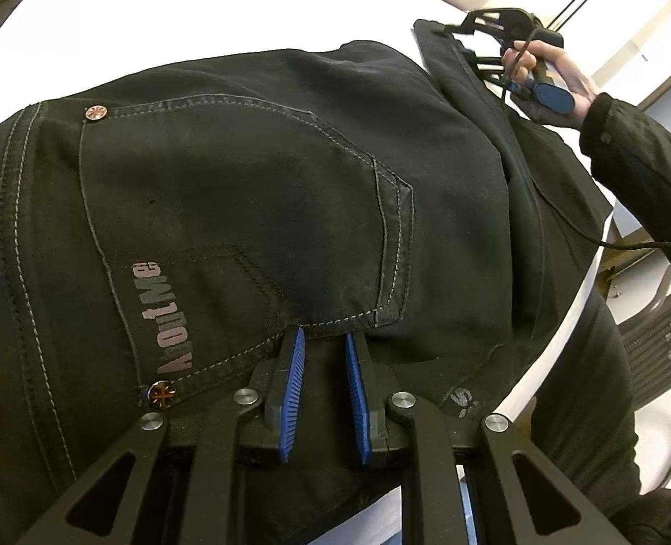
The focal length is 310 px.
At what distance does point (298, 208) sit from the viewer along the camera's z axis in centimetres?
13.0

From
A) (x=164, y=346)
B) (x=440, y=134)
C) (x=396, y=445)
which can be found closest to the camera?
(x=396, y=445)

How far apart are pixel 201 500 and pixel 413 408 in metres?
0.058

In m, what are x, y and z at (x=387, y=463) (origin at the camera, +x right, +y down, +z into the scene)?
(0.014, 0.050, 0.068)

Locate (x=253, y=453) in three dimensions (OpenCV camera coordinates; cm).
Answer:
(-2.0, 4.5, 6.5)

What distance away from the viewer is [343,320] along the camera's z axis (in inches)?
5.13

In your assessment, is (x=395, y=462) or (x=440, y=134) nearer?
(x=395, y=462)

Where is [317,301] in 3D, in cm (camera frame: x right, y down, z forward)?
(-0.8, 1.2, 13.0)

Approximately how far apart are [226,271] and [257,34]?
0.714 feet

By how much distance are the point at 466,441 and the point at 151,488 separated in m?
0.077

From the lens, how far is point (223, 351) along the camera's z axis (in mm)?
113

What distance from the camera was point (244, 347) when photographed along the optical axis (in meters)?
0.117

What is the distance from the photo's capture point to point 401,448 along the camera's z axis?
68mm

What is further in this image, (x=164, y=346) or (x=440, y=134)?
(x=440, y=134)

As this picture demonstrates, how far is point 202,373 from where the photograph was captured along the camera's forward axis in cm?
10.7

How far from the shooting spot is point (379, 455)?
0.067m

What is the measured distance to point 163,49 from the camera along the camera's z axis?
155 mm

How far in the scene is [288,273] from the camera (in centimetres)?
12.9

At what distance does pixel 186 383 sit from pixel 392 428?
78 mm

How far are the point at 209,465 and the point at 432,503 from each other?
0.046 meters

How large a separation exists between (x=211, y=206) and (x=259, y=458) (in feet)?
0.319

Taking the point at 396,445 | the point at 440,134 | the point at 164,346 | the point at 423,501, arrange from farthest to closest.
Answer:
the point at 440,134 > the point at 164,346 > the point at 396,445 > the point at 423,501

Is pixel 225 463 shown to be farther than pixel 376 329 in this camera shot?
No
